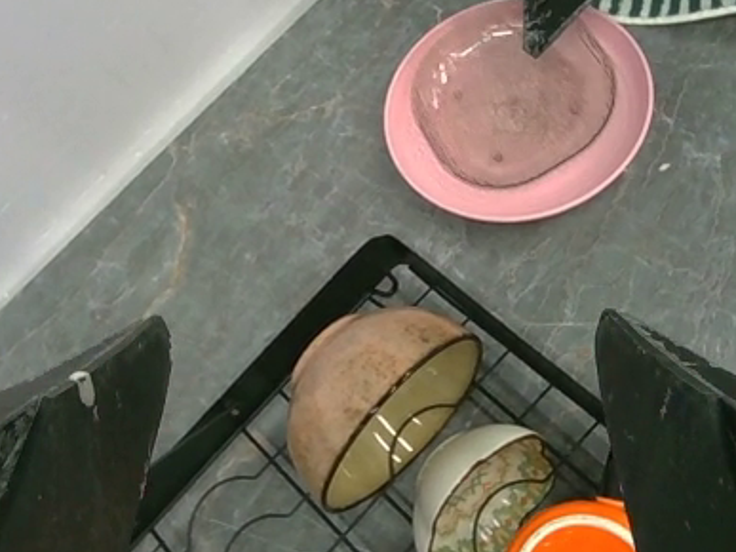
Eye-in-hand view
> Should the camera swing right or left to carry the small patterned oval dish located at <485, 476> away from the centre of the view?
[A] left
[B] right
A
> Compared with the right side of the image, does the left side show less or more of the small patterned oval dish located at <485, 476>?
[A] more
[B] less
B
